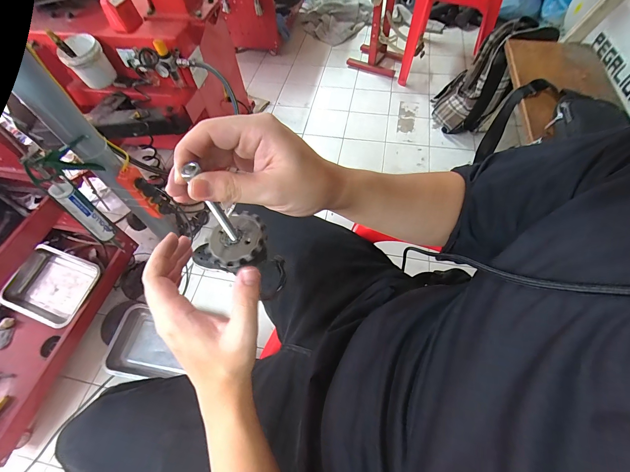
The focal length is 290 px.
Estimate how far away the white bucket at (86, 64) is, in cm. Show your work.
Edges: (65, 38), (113, 83)
Actual size ≈ 22.7 cm
Apparent size = √((113 - 65)² + (83 - 38)²) = 66 px
Depth = focal length × actual size / apparent size = 290 × 22.7 / 66 = 99.7 cm
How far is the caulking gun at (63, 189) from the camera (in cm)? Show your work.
Edges: (59, 148), (123, 248)
Actual size ≈ 33.5 cm
Apparent size = √((123 - 59)² + (248 - 148)²) = 119 px
Depth = focal length × actual size / apparent size = 290 × 33.5 / 119 = 81.6 cm
